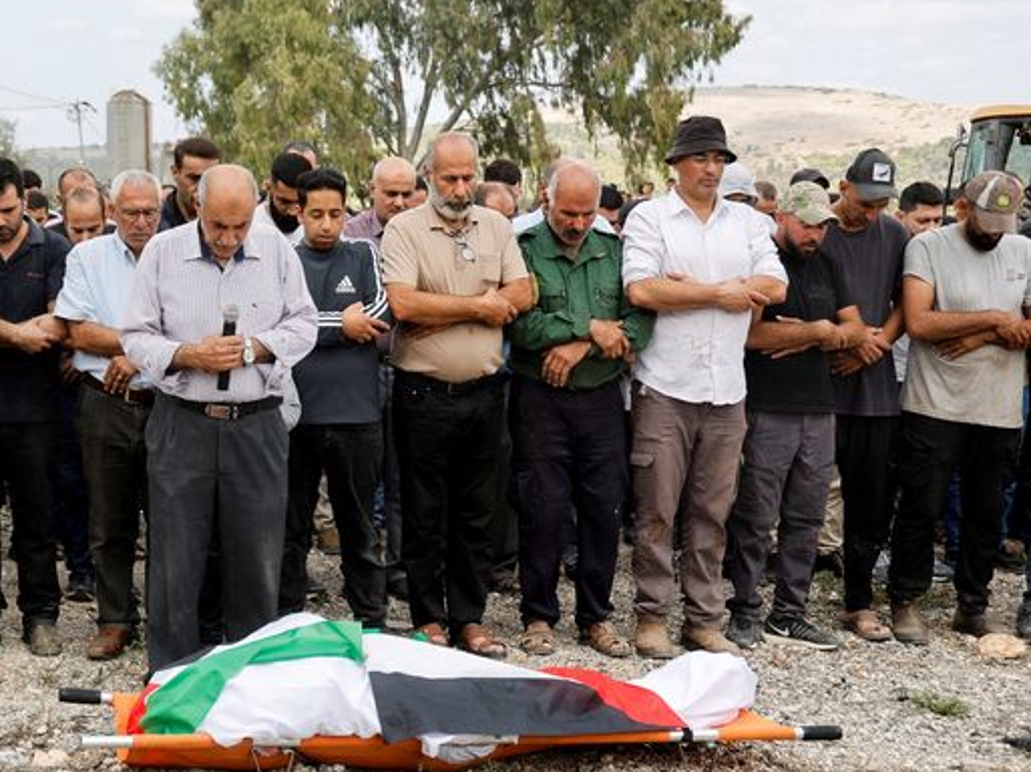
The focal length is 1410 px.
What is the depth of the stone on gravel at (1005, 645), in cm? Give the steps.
Edges: (976, 647), (1028, 647)
Actual size ≈ 25.4 cm
Size in pixels = 1028 - 976 = 52 px
Distance from the camera = focal length · actual size / size in pixels = 1410 · 25.4 / 52 = 688.7 cm
